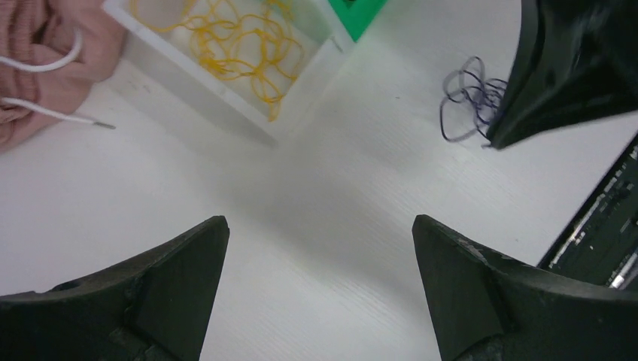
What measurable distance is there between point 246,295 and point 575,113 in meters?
0.317

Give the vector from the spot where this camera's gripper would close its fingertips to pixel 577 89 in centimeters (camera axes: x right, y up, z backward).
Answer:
(12.5, 6.3, -0.7)

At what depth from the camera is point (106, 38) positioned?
1.008 feet

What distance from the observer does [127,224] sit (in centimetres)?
34.3

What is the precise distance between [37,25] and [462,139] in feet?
1.446

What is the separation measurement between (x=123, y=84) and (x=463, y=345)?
1.275 ft

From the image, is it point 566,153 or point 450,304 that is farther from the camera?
point 566,153

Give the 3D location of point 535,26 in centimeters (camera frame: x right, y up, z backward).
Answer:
(10.1, 7.4, -15.5)

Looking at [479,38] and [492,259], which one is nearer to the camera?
[492,259]

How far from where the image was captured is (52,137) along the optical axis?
0.344 meters

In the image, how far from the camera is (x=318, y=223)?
1.120 ft

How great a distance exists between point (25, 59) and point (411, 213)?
40.8cm

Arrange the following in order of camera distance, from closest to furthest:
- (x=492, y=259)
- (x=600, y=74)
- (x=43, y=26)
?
(x=492, y=259), (x=600, y=74), (x=43, y=26)

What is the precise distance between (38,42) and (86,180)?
0.475 ft

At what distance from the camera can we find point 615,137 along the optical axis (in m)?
0.340

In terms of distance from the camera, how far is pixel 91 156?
0.344 meters

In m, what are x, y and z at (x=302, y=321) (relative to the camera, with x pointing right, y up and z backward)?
(-0.023, -0.147, -0.341)

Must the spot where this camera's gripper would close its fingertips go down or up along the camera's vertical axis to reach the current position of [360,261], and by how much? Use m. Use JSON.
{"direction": "down", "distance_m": 0.065}

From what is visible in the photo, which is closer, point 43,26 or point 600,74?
point 600,74

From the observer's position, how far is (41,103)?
0.315 metres

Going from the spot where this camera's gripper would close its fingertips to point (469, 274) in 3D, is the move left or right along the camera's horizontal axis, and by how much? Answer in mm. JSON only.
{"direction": "right", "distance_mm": 43}

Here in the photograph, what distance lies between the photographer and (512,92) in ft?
0.614

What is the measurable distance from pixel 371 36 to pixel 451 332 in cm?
31.3

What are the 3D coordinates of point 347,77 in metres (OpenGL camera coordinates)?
(0.024, 0.109, -0.343)

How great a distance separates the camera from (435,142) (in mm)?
342

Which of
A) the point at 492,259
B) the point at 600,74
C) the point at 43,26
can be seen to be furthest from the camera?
the point at 43,26

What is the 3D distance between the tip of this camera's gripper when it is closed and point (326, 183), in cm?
19.3
